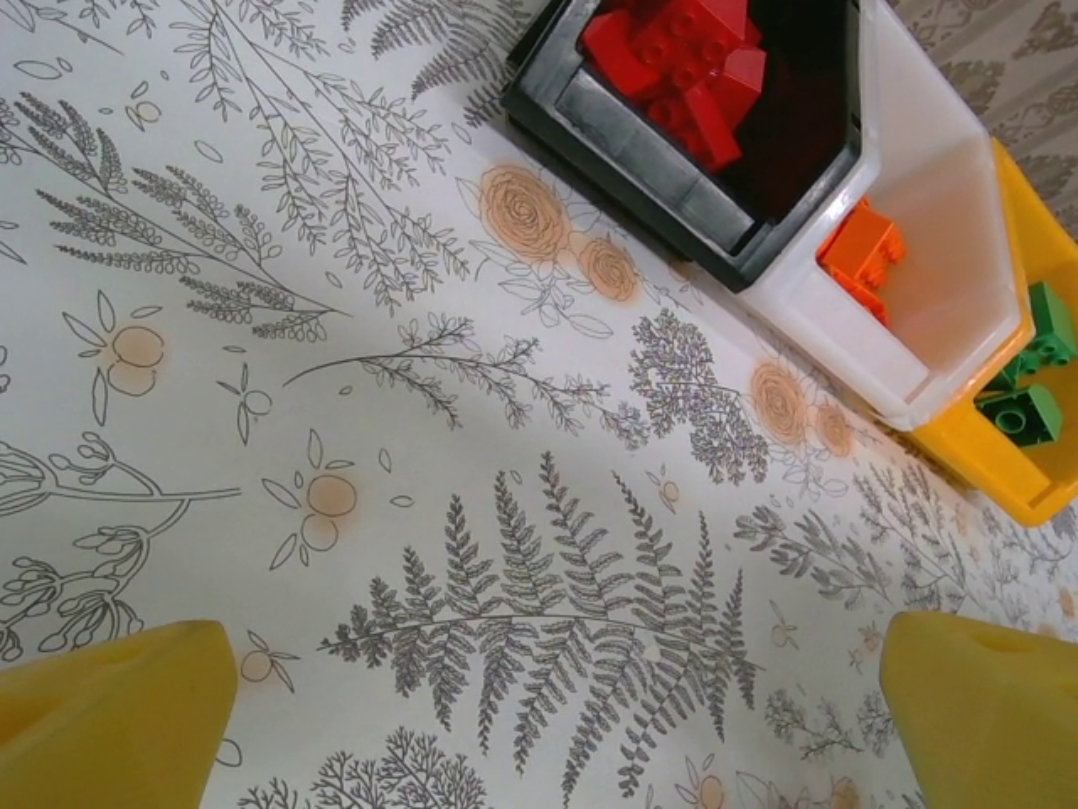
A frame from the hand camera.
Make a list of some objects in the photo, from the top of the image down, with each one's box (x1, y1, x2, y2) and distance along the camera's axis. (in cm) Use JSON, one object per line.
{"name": "white plastic bin", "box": [738, 0, 1021, 430], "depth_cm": 37.1}
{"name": "black plastic bin", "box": [504, 0, 861, 292], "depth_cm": 26.5}
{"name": "red toy brick", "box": [581, 8, 662, 101], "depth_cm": 24.6}
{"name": "red toy brick", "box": [712, 47, 766, 128], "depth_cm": 27.8}
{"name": "red toy brick", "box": [682, 84, 741, 172], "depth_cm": 27.4}
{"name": "yellow plastic bin", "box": [911, 143, 1078, 526], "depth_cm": 34.6}
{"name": "orange toy brick", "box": [817, 206, 906, 290], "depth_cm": 32.0}
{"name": "orange toy brick", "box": [829, 271, 888, 327], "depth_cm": 33.2}
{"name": "green toy brick", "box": [985, 354, 1033, 391], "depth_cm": 35.5}
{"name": "green toy brick", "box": [977, 384, 1063, 447], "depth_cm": 33.9}

